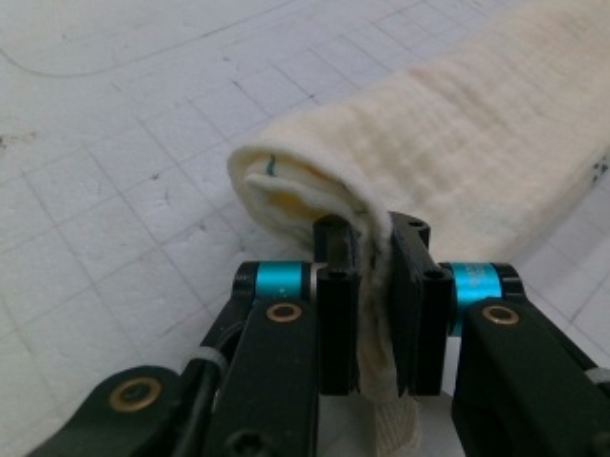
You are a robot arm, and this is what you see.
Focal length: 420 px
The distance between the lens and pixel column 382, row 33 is 19.4 cm.
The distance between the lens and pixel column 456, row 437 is 9.0 cm.
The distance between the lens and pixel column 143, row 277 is 11.9 cm.
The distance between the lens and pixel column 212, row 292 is 11.8 cm.
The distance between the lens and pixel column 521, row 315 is 6.8 cm.
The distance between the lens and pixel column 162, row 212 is 13.1 cm.
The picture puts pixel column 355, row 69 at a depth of 17.7 cm.
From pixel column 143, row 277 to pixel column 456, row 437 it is 9.0 cm.
